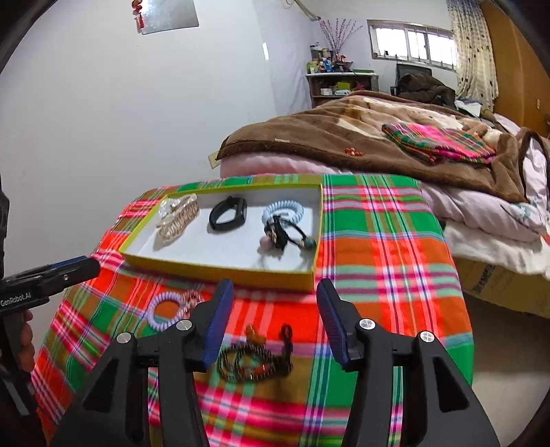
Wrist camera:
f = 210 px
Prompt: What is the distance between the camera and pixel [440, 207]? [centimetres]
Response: 35.0 centimetres

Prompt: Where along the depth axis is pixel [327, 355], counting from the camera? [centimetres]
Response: 14.6 centimetres

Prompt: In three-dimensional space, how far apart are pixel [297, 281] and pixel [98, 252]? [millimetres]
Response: 392 millimetres

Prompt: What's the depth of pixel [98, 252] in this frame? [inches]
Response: 12.4 inches

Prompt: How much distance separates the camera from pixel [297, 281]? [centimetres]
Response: 18.6 centimetres

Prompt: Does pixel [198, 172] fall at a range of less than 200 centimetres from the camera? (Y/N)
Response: Y

